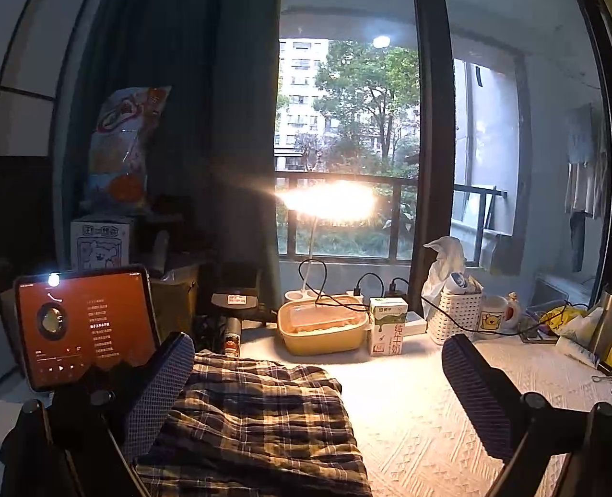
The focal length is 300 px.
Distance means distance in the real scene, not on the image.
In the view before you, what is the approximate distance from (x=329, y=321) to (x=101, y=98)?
722 mm

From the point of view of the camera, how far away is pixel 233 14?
44.4cm

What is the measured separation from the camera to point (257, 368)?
39.0 cm

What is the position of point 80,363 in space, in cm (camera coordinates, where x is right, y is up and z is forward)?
(-34.0, -16.9, 32.0)

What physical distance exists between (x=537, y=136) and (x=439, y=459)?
2.45 m

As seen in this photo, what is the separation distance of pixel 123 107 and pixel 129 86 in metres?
0.09

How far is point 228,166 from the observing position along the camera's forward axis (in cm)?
53.8

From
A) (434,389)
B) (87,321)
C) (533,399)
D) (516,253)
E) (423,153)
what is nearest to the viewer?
(533,399)

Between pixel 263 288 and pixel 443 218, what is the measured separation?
442 millimetres

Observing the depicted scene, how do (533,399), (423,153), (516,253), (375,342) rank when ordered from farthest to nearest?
(516,253)
(423,153)
(375,342)
(533,399)

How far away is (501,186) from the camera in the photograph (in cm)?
203.1

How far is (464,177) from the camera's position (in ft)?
8.29

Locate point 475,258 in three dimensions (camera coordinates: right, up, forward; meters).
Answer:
(1.377, -0.079, 2.129)

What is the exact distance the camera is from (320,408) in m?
0.31

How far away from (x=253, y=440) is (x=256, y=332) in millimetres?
341

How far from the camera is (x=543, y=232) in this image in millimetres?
1731

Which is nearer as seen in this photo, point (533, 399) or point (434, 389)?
point (533, 399)

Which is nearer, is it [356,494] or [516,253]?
[356,494]

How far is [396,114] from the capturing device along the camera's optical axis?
729mm

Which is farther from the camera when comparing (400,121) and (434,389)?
(400,121)

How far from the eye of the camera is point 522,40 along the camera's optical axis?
1308mm

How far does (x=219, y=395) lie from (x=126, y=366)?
17.6 cm

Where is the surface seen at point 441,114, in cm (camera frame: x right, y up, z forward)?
(31.5, 31.8, 59.3)
